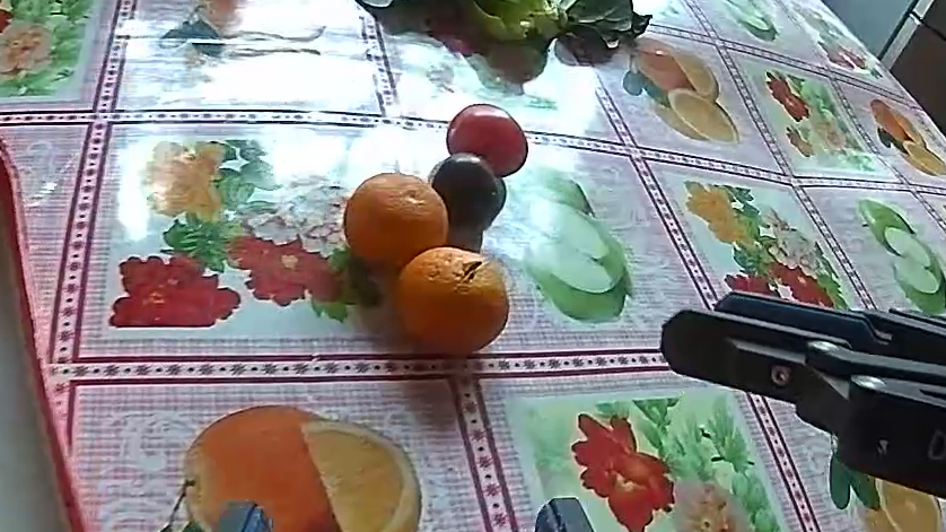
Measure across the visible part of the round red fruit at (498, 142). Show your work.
Physical size ≈ 3.4 cm
Edge pixels: (451, 120), (527, 156)
Size in pixels = √((527 - 451)² + (156 - 120)²) = 84 px
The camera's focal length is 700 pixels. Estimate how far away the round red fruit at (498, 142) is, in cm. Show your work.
Depth = focal length × physical size / size in pixels = 700 × 3.4 / 84 = 28.3 cm
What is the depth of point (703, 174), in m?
0.33
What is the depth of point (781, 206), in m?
0.34
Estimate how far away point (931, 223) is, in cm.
36.0
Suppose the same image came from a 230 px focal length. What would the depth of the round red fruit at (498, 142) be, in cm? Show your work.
Depth = focal length × physical size / size in pixels = 230 × 3.4 / 84 = 9.3 cm
